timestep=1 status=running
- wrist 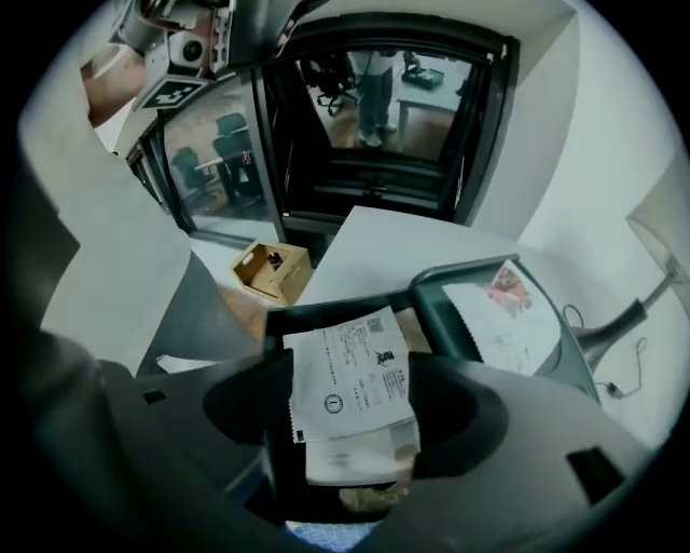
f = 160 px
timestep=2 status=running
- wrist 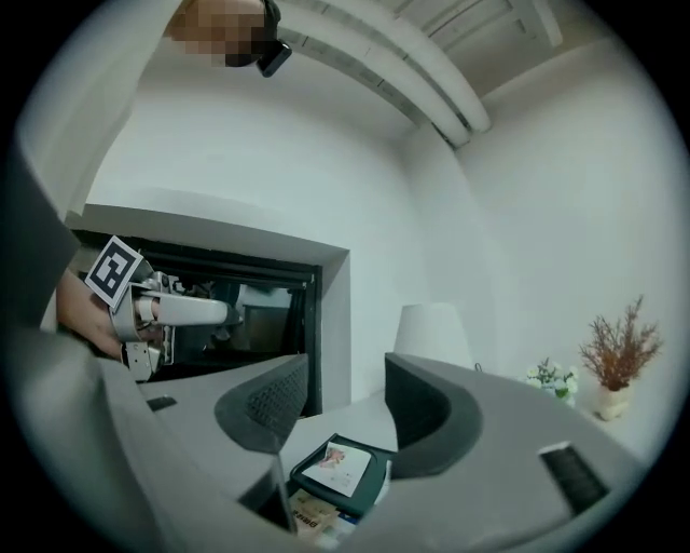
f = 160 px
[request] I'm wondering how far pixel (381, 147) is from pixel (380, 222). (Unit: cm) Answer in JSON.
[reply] {"result_cm": 78.0}
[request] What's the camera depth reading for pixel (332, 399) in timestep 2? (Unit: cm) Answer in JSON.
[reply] {"result_cm": 62.1}
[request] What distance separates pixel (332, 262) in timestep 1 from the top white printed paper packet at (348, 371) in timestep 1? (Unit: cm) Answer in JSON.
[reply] {"result_cm": 15.4}
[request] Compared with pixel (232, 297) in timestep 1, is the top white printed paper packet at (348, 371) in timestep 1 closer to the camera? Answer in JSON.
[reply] {"result": true}
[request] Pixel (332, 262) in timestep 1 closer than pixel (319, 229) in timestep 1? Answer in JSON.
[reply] {"result": true}
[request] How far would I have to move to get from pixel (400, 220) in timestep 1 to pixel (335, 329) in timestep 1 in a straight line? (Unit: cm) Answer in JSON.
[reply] {"result_cm": 27.2}
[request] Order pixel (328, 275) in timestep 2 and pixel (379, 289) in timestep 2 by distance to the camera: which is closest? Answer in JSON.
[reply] {"result": "pixel (379, 289) in timestep 2"}
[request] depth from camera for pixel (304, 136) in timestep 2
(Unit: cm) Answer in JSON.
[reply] {"result_cm": 68.9}
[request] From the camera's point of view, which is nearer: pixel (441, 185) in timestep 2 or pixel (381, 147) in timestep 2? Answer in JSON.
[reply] {"result": "pixel (441, 185) in timestep 2"}
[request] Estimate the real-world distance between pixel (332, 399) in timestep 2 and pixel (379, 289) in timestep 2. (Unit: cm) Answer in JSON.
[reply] {"result_cm": 54.6}
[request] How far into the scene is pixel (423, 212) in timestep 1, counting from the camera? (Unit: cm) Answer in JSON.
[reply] {"result_cm": 83.9}
